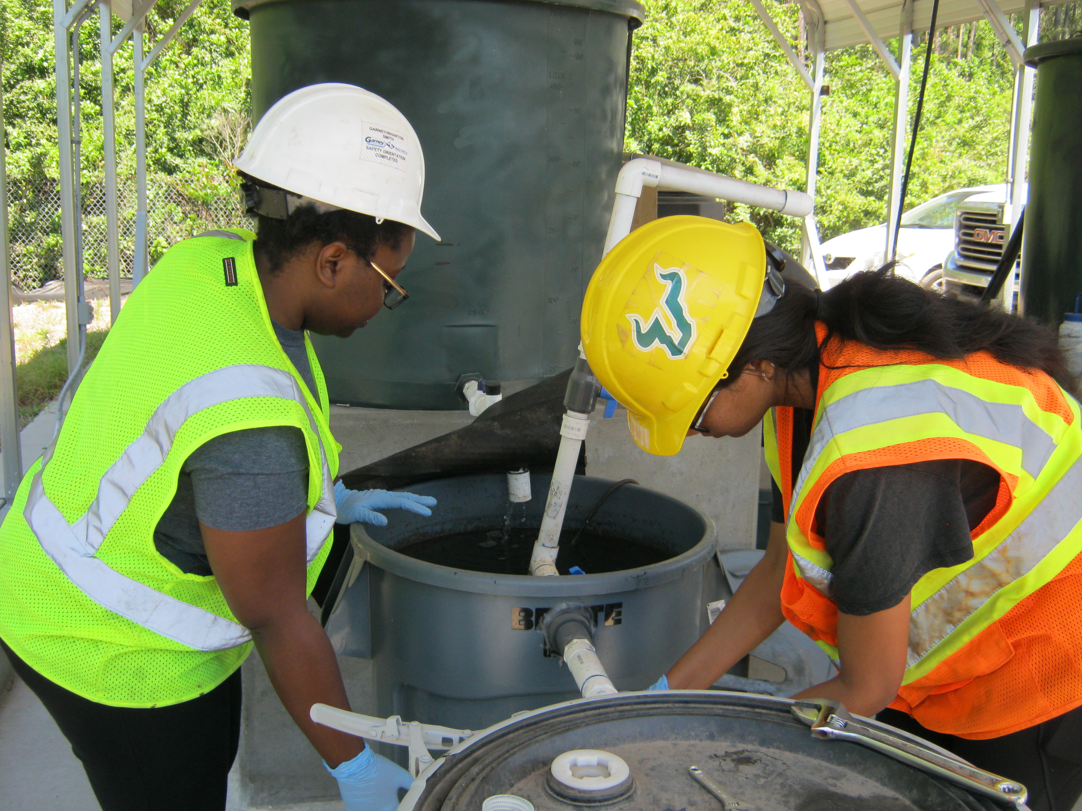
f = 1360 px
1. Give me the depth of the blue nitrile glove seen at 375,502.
The depth of the blue nitrile glove seen at 375,502 is 2.2 m.
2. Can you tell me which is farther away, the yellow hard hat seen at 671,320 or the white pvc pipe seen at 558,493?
Between the yellow hard hat seen at 671,320 and the white pvc pipe seen at 558,493, the more distant from the lens is the white pvc pipe.
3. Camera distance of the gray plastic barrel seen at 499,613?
Relative to the camera, the gray plastic barrel seen at 499,613 sits at a depth of 1.9 m.
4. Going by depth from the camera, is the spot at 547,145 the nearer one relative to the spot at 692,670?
nope
